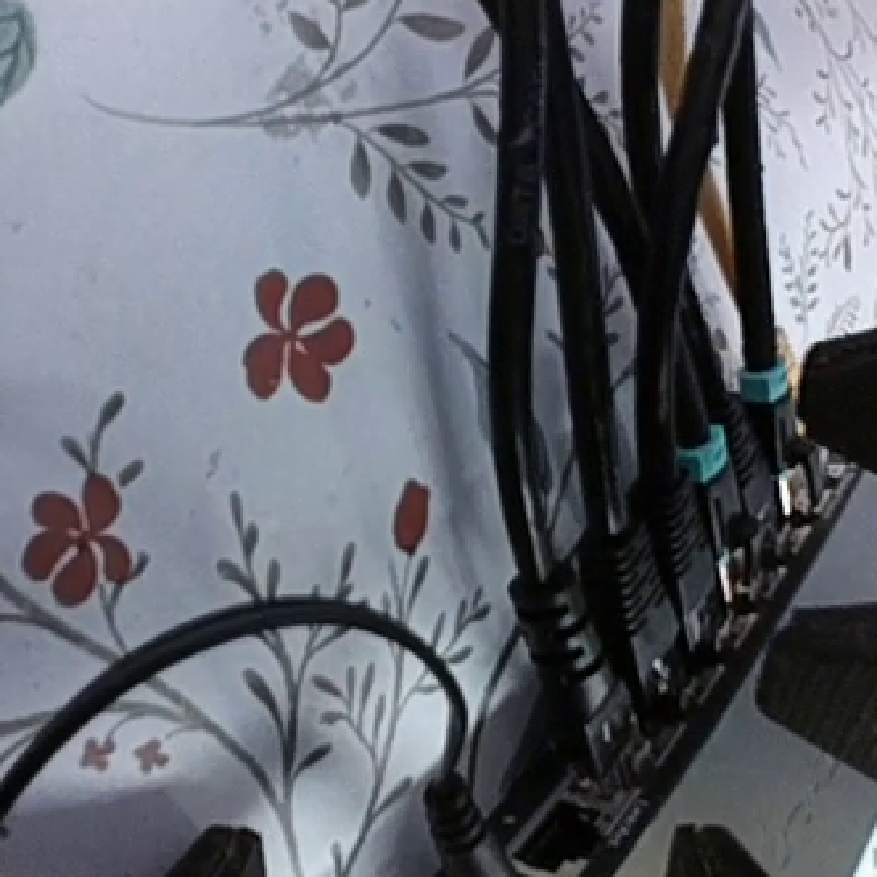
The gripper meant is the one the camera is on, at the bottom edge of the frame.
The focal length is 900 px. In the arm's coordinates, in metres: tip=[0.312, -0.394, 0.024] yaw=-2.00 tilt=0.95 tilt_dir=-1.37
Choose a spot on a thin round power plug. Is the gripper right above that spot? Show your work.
Thin round power plug: at (466, 836)
Where the gripper would land: (343, 820)
Offset right in the image ≈ 0.006 m
Offset up in the image ≈ 0.002 m
Image right, in the arm's axes = (cos(yaw), sin(yaw)) = (cos(-2.00), sin(-2.00)) = (-0.416, -0.909)
Image up, in the arm's axes = (-sin(yaw), cos(yaw)) = (0.909, -0.416)
Move = offset right · image right + offset up · image up = 0.006 · (-0.416, -0.909) + 0.002 · (0.909, -0.416) = (-0.001, -0.006) m
Goal = tip + move = (0.312, -0.394) + (-0.001, -0.006) = (0.311, -0.400) m
Distance to move = √((-0.001)² + (-0.006)²) = 0.006 m
Lined up (within 0.02 m)? 0.006 < 0.02, so yes
